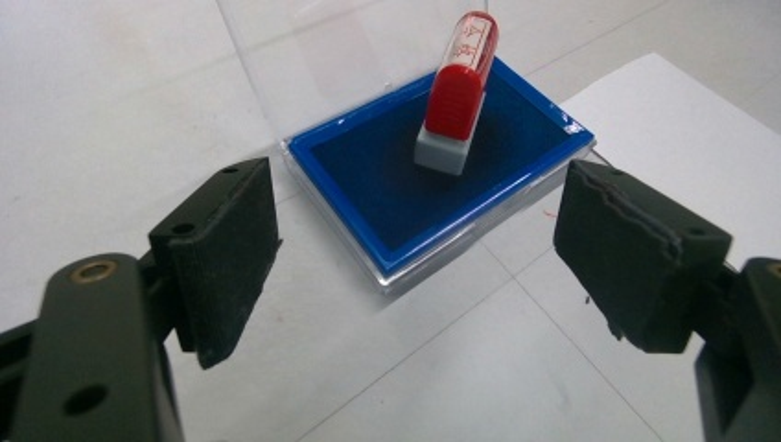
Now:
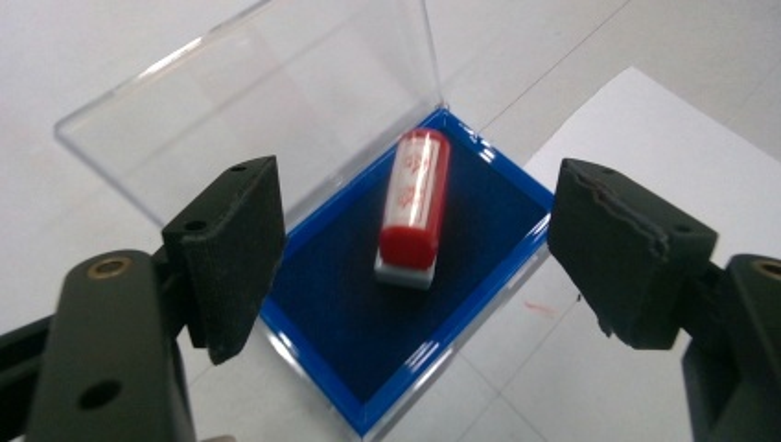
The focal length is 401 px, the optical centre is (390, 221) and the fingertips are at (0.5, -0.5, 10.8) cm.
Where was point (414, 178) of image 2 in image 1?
[468, 39]
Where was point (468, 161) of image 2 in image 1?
[505, 91]
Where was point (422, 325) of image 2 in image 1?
[450, 201]
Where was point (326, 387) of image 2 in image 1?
[359, 231]
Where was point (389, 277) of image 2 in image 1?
[428, 152]
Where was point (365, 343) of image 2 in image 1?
[398, 206]
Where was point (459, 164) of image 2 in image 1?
[497, 92]
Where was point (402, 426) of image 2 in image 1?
[422, 288]
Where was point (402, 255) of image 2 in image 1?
[447, 113]
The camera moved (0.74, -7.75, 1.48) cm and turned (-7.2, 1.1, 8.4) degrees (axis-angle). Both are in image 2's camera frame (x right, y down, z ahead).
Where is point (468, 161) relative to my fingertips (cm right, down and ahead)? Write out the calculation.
Same point in image 1: (505, 91)
Lens distortion: small
With the camera's turn undone = (505, 91) rotated by (7.2, -1.1, -8.4) degrees = (478, 18)
Disparity in y = 18 - 161 = -143 px
Pixels from centre = 18 - 221 = -203 px
Depth = (focal length * move down - pixels from centre * move ahead) / disparity = (401 * (-7.75) - (-203) * 1.48) / (-143) = (-3107.75 - (-300.44)) / (-143) = -2807.31 / (-143) = 19.6 cm
Right of the camera = (x - centre x) * depth / focal length = (468 - 390) * 19.6 / 401 = 3.8 cm
Down from the camera = (y - centre y) * depth / focal length = (161 - 221) * 19.6 / 401 = -2.9 cm
Offset = (right, down, depth) - fingertips = (3.8, -2.9, 19.6) - (0.5, -0.5, 10.8) = (3.3, -2.4, 8.8) cm
Between the fingers? no
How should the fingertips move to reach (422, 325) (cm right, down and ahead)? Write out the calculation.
Same point in image 1: (450, 201)
Lens distortion: small
With the camera's turn undone = (450, 201) rotated by (7.2, -1.1, -8.4) degrees = (436, 142)
Disparity in y = 142 - 325 = -183 px
Pixels from centre = 142 - 221 = -79 px
Depth = (focal length * move down - pixels from centre * move ahead) / disparity = (401 * (-7.75) - (-79) * 1.48) / (-183) = (-3107.75 - (-116.92)) / (-183) = -2990.83 / (-183) = 16.3 cm
Right of the camera = (x - centre x) * depth / focal length = (422 - 390) * 16.3 / 401 = 1.3 cm
Down from the camera = (y - centre y) * depth / focal length = (325 - 221) * 16.3 / 401 = 4.2 cm
Offset = (right, down, depth) - fingertips = (1.3, 4.2, 16.3) - (0.5, -0.5, 10.8) = (0.8, 4.7, 5.5) cm
Between the fingers? no
